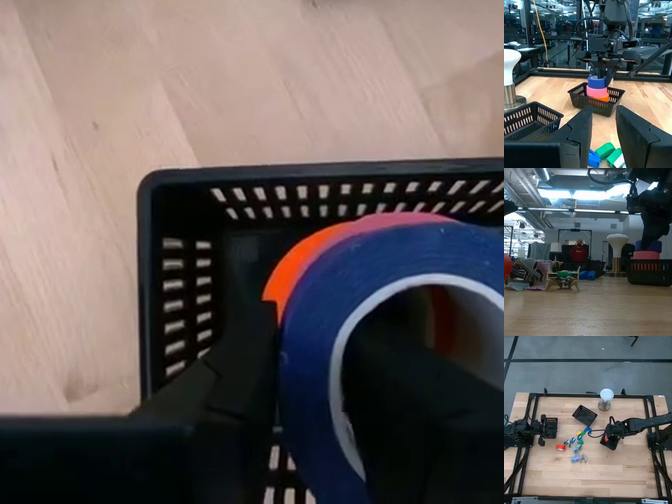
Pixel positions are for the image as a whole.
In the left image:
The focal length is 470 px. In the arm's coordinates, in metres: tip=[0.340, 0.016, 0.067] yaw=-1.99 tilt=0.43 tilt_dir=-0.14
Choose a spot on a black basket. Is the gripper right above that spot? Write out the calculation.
Black basket: pixel (171, 216)
Where the gripper would land: (315, 324)
Offset right in the image ~ -0.045 m
Offset up in the image ~ 0.029 m
Image right, in the arm's axes = (cos(yaw), sin(yaw)) = (cos(-1.99), sin(-1.99)) = (-0.407, -0.913)
Image up, in the arm's axes = (-sin(yaw), cos(yaw)) = (0.913, -0.407)
Move = offset right * image right + offset up * image up = -0.045 * (-0.407, -0.913) + 0.029 * (0.913, -0.407) = (0.045, 0.029) m
Target = tip + move = (0.340, 0.016) + (0.045, 0.029) = (0.385, 0.045) m
Distance to move = sqrt(0.045**2 + 0.029**2) = 0.054 m
Lined up (within 0.02 m)? 0.054 >= 0.02, so no
